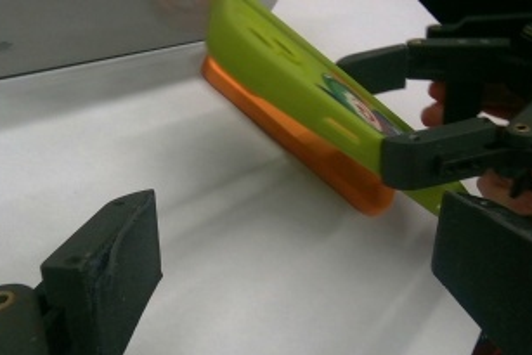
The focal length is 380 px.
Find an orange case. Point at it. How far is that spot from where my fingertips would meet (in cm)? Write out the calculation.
Where the fingertips would meet: pixel (291, 214), depth ≈ 11.2 cm
Orange case: pixel (298, 144), depth ≈ 23.5 cm
Forward = object depth - fingertip depth = 23.5 - 11.2 = 12.3 cm
Right of the fingertips ≈ 1.6 cm
Down from the fingertips ≈ -4.2 cm
Straight-line distance = √(forward² + right² + down²) = √(12.3² + 1.6² + (-4.2)²) = 13.1 cm
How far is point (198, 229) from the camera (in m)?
0.185
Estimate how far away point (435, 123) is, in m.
0.221
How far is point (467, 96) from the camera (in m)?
0.204
